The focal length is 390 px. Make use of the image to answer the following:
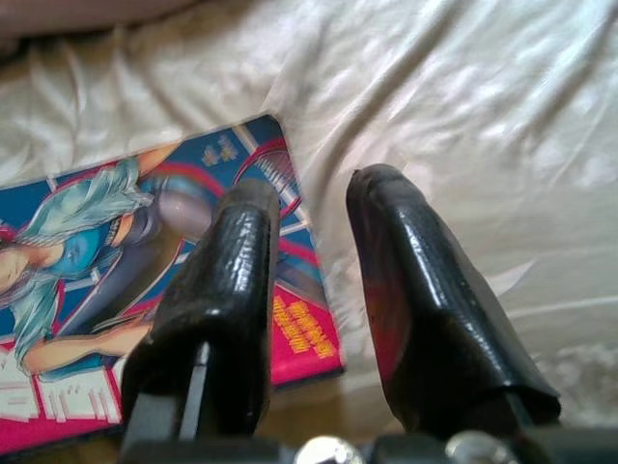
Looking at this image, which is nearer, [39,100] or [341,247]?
[341,247]

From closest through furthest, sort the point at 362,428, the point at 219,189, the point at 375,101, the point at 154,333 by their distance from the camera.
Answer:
the point at 154,333 < the point at 362,428 < the point at 219,189 < the point at 375,101

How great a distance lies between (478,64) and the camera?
29.1 centimetres

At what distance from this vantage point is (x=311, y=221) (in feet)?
0.731

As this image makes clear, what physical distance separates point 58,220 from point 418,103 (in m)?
0.241

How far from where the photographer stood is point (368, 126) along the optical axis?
0.863 feet

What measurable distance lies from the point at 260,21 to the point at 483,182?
0.240 meters

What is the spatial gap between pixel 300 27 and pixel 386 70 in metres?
0.092

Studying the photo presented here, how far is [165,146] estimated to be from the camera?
236 millimetres

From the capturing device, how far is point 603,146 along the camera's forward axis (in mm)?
239

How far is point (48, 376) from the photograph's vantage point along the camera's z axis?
0.574 ft

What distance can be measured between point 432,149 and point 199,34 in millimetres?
228

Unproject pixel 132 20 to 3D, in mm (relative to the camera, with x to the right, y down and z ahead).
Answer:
(-152, -183, 343)

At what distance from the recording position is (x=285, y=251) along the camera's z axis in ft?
0.647

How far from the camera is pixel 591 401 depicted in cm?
17.2

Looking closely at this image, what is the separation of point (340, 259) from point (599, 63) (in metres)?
0.250

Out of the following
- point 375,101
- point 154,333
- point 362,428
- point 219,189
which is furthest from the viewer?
point 375,101

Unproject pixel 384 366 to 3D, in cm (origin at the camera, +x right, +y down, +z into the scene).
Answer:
(1.8, 3.2, 8.8)

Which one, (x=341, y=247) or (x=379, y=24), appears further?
(x=379, y=24)

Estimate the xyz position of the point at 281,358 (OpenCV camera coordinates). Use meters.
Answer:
(-0.010, 0.058, 0.171)

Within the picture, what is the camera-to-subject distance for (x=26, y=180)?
0.253 metres

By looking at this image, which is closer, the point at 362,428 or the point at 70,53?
the point at 362,428

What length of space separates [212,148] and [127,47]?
0.577 ft
